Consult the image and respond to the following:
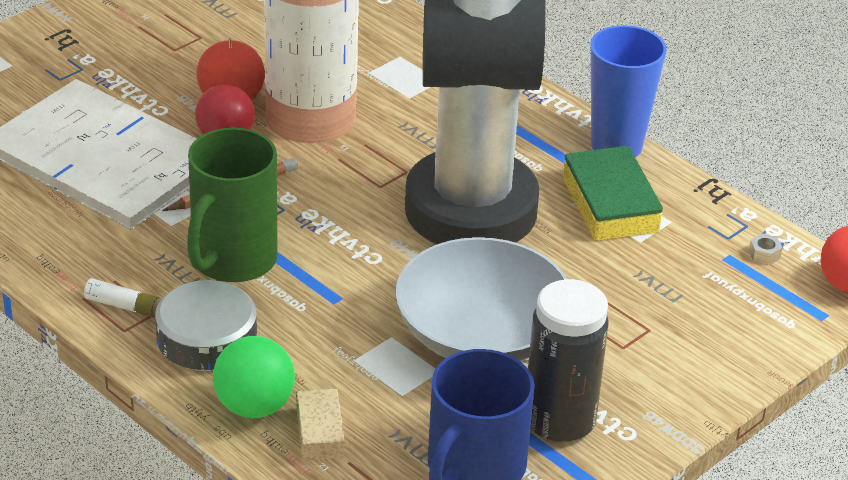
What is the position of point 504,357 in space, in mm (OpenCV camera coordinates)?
(64, 93, 1673)

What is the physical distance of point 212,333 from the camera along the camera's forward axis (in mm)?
1754

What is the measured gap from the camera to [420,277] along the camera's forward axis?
6.006 ft

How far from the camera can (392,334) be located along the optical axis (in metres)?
1.814

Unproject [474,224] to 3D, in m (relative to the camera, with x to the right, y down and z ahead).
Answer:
(0.045, -0.014, 1.882)

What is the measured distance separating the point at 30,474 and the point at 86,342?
32.63 inches

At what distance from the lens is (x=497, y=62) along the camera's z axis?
5.863 feet

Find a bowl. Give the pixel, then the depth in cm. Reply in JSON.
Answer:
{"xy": [474, 295], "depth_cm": 184.8}

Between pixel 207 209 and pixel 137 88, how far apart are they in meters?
0.310

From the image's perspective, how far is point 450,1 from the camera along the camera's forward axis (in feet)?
5.852

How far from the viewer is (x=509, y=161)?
188.9 centimetres

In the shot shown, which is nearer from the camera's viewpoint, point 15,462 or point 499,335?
point 499,335

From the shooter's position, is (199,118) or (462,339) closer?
(462,339)

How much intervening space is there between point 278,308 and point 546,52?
1567mm

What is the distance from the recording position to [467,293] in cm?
184.8

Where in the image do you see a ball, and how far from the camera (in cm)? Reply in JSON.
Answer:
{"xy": [253, 377], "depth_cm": 168.4}

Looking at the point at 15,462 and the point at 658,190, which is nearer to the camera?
the point at 658,190

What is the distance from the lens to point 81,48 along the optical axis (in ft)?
6.996

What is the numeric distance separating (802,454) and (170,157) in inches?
41.02
